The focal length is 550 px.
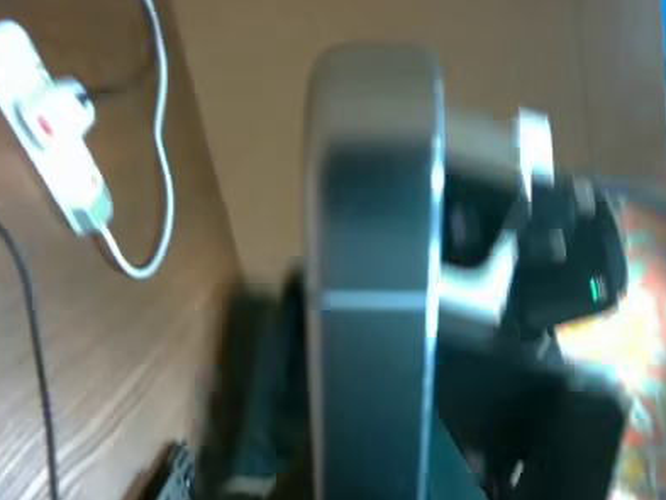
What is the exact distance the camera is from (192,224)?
869 mm

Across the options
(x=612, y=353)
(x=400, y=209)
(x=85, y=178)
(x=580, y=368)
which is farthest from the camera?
(x=612, y=353)

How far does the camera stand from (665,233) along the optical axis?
2.32m

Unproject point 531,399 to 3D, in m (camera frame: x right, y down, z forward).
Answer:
(0.063, 0.047, 0.170)

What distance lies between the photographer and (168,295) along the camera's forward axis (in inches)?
30.07

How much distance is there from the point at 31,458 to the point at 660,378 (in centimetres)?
278.7

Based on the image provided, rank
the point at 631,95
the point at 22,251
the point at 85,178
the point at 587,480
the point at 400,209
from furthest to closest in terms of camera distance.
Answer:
the point at 631,95, the point at 85,178, the point at 22,251, the point at 587,480, the point at 400,209

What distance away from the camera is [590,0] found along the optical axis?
821mm

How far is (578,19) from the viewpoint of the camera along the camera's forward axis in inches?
32.88

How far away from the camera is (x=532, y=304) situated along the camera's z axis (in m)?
0.24

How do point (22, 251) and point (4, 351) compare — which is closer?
point (4, 351)

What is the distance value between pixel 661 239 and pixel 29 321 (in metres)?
2.52

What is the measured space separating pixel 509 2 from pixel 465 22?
7.6 cm

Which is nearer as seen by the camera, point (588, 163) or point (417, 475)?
point (417, 475)

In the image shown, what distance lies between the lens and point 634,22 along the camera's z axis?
2.675ft

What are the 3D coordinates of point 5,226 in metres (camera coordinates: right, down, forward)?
(-0.281, -0.021, 0.501)

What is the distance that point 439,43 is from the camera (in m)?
0.87

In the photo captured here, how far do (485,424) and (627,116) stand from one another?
871 millimetres

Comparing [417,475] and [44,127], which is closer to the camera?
[417,475]

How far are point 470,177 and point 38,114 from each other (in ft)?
1.55

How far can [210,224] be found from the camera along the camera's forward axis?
935 millimetres

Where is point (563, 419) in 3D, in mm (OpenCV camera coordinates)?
(67, 49, 154)

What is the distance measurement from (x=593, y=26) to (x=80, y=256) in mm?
806
